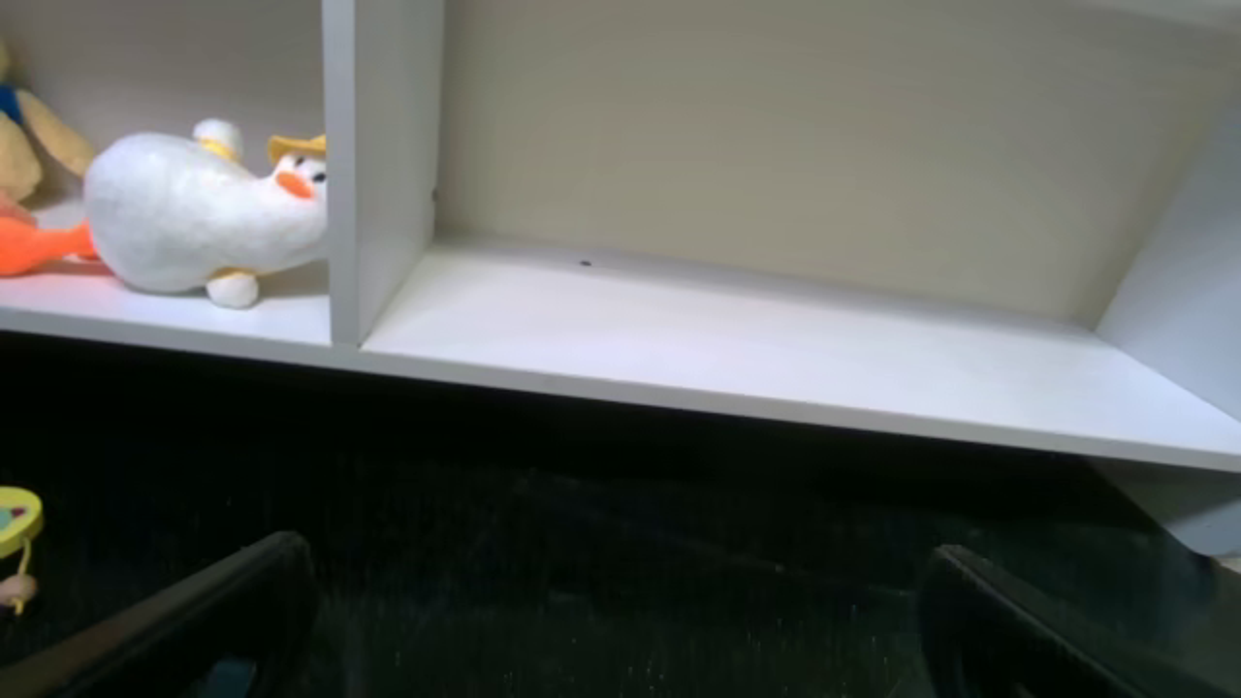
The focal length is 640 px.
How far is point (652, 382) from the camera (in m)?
0.323
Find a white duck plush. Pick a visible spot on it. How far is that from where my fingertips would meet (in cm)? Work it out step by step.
Where the fingertips would meet: at (619, 550), depth ~ 9.9 cm
White duck plush: at (200, 225), depth ~ 29.3 cm
Ahead = object depth - fingertip depth = 29.3 - 9.9 = 19.4 cm
Right of the fingertips ~ -19.4 cm
Down from the fingertips ~ -9.1 cm
Total distance = sqrt(ahead**2 + right**2 + down**2) = sqrt(19.4**2 + (-19.4)**2 + (-9.1)**2) = 28.9 cm
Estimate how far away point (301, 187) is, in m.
0.311
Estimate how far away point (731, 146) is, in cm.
46.3
